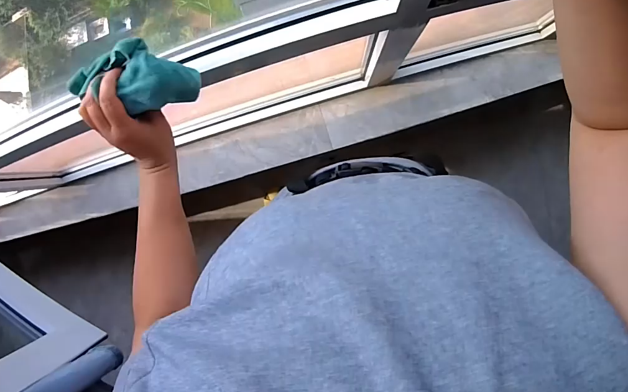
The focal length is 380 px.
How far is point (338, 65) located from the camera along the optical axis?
988 millimetres

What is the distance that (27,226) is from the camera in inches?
43.26

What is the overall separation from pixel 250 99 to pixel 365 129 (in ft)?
1.047

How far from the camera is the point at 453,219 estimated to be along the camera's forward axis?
246mm

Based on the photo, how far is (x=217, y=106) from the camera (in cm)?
98.2

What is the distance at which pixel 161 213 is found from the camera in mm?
444

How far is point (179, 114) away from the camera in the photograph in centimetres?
98.5

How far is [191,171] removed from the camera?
1051 millimetres

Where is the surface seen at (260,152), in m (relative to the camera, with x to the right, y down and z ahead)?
(-0.149, -0.119, 1.043)

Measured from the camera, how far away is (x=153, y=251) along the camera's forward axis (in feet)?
1.426

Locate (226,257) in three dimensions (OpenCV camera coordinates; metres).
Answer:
(-0.065, 0.047, 0.280)

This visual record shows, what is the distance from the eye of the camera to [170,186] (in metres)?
0.452

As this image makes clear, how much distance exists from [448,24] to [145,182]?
95.6 centimetres

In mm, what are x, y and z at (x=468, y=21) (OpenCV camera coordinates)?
(481, -501, 995)

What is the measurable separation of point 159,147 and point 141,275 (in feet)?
0.526
